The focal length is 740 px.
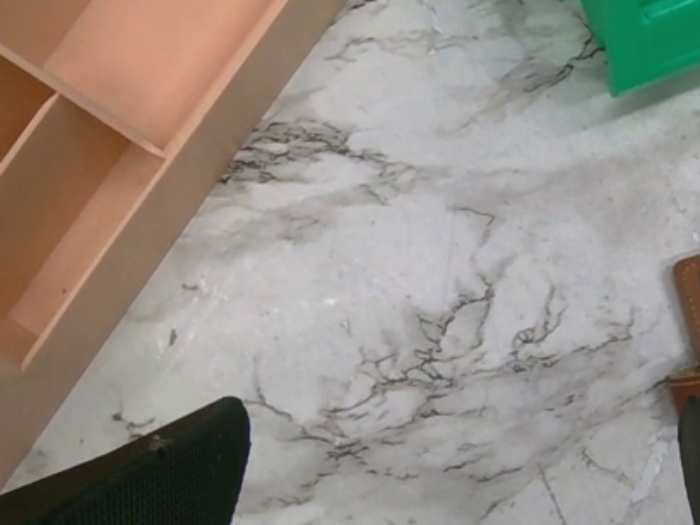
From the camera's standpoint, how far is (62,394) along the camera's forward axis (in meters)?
0.291

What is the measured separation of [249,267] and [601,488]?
0.157 m

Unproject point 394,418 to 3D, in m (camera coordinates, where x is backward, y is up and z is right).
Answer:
(-0.279, -0.059, 0.017)

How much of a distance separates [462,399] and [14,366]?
0.483 feet

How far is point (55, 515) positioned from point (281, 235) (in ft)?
0.670

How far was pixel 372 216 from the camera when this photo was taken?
28.8 cm

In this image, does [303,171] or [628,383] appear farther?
[303,171]

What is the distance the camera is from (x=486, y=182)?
283 millimetres

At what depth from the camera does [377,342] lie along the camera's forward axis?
282 millimetres

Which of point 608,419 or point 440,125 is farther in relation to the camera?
point 440,125

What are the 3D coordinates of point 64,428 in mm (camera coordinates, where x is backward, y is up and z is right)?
(-295, -62, -103)

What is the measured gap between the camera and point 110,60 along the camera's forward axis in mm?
278

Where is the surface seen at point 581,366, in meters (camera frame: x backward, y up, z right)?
(-0.270, -0.039, 0.088)

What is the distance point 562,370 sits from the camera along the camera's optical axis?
27.1cm

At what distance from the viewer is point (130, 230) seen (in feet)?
0.854

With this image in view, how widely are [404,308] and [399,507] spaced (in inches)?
2.94

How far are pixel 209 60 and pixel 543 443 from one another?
0.594 ft

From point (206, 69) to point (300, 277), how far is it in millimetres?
79

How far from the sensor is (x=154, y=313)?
0.968ft

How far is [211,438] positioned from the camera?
13.3 centimetres
